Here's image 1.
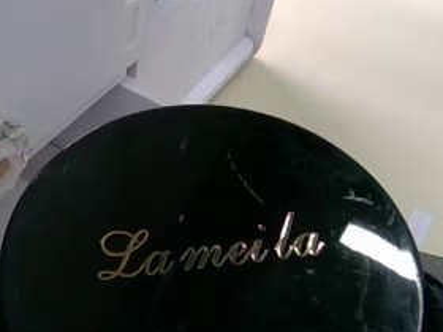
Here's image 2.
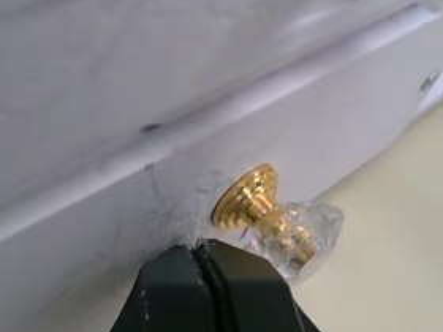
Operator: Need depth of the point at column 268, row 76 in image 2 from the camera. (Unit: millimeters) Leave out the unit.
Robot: 85
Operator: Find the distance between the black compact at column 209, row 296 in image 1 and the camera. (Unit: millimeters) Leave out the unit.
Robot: 70
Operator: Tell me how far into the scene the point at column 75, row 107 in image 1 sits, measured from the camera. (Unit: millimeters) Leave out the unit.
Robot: 150
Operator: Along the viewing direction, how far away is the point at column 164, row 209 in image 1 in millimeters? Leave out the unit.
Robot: 77
